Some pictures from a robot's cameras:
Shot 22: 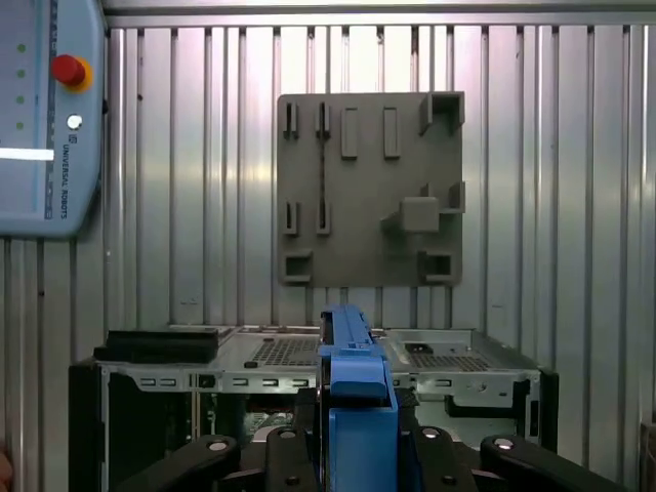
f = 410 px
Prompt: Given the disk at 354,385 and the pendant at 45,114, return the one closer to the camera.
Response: the disk

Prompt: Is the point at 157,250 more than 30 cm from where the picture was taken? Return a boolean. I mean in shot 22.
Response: true

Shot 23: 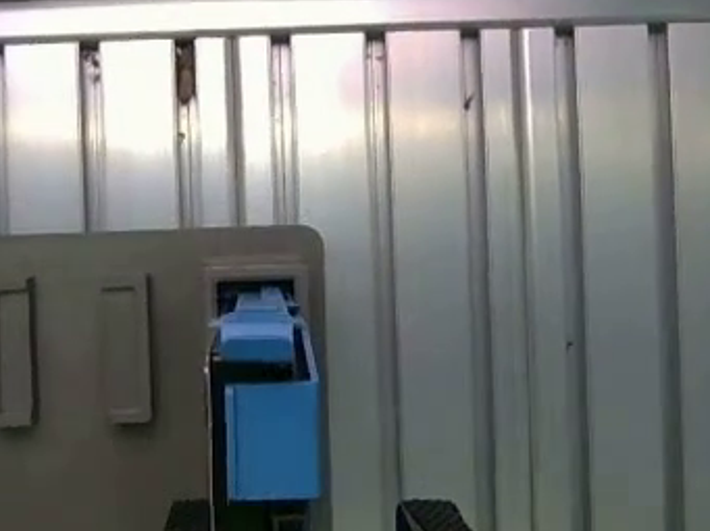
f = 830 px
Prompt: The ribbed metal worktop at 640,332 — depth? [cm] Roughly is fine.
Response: around 37 cm

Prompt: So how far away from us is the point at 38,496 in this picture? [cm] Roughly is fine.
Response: around 33 cm

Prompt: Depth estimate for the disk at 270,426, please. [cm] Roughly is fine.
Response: around 19 cm

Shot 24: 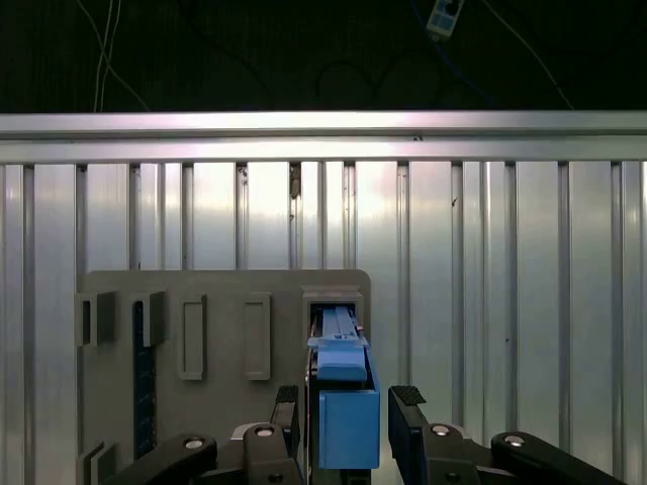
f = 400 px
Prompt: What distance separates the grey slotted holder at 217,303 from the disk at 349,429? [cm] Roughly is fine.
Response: around 17 cm

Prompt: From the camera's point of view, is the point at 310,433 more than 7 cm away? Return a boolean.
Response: true

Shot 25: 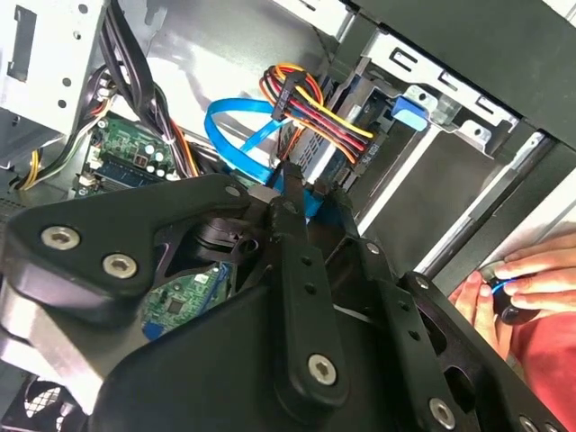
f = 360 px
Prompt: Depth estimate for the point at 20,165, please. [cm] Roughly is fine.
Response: around 33 cm

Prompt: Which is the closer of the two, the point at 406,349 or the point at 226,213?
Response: the point at 406,349

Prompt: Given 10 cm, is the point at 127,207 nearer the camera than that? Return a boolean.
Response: true

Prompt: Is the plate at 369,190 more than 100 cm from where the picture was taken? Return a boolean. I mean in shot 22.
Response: false

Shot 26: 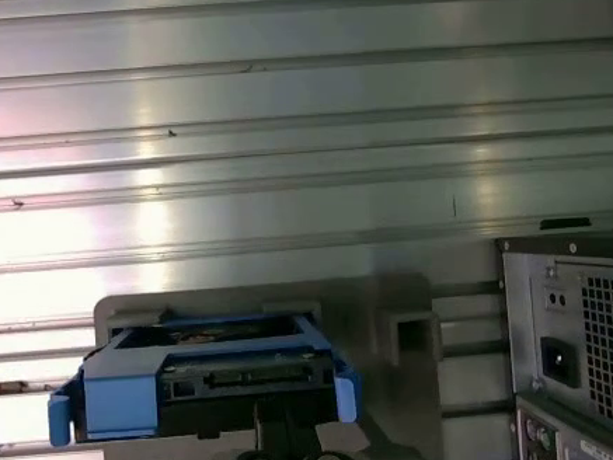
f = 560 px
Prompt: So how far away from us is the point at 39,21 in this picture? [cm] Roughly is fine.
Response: around 35 cm

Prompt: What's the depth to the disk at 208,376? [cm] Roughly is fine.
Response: around 21 cm

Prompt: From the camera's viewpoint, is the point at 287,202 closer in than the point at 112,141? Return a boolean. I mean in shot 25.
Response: true

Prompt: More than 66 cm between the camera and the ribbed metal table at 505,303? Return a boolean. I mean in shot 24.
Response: false

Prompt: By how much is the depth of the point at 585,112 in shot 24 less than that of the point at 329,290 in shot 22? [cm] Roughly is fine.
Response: 17 cm

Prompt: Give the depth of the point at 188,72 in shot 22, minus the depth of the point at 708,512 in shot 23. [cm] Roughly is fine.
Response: 10 cm

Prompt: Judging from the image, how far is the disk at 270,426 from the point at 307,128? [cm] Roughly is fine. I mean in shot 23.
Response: around 18 cm

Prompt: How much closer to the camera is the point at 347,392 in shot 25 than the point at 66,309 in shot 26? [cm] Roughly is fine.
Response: 29 cm

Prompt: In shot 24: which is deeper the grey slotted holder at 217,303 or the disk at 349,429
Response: the grey slotted holder

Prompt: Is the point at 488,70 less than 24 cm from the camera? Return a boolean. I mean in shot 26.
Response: false

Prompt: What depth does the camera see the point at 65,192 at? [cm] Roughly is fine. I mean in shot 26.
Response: around 35 cm

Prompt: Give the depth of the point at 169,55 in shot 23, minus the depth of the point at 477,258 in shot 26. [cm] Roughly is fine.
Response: -5 cm

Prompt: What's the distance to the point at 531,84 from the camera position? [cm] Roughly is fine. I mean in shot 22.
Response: around 46 cm

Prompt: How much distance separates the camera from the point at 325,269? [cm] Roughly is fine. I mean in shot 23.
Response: around 35 cm

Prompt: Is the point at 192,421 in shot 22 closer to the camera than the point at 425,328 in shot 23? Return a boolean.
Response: false

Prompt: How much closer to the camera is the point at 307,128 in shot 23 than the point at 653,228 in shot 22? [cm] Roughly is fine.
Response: 12 cm

